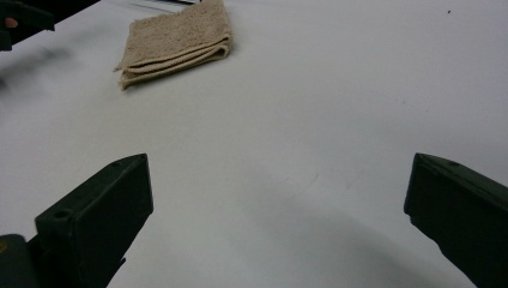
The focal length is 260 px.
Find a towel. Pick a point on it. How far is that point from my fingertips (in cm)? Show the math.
Where the fingertips would meet: at (273, 163), depth ≈ 11.2 cm
Towel: at (179, 40), depth ≈ 28.7 cm
Ahead = object depth - fingertip depth = 28.7 - 11.2 = 17.5 cm
Right of the fingertips ≈ -9.1 cm
Down from the fingertips ≈ -12.4 cm
Total distance = sqrt(ahead^2 + right^2 + down^2) = sqrt(17.5^2 + (-9.1)^2 + (-12.4)^2) = 23.3 cm
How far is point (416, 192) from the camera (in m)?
0.084
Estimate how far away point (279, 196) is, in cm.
15.4
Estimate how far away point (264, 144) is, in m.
0.183
